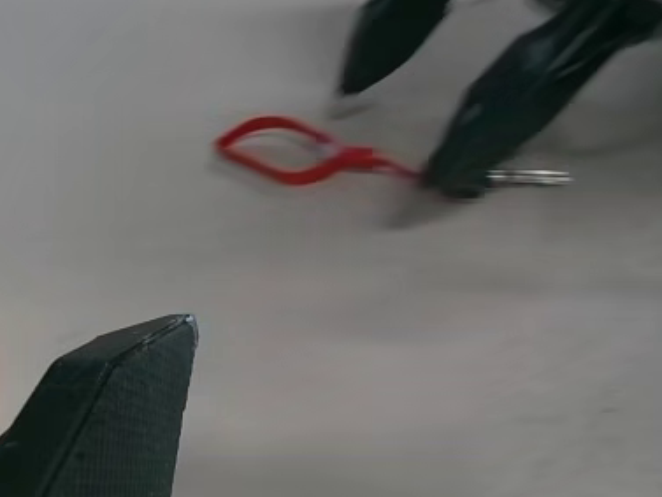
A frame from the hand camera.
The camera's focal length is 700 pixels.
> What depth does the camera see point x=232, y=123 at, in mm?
290mm
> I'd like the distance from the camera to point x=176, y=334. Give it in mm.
96mm
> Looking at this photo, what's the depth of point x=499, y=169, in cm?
25.6cm
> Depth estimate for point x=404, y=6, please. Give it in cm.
26.5cm
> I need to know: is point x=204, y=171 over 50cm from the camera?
nope
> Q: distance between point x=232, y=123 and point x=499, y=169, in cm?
10.9cm
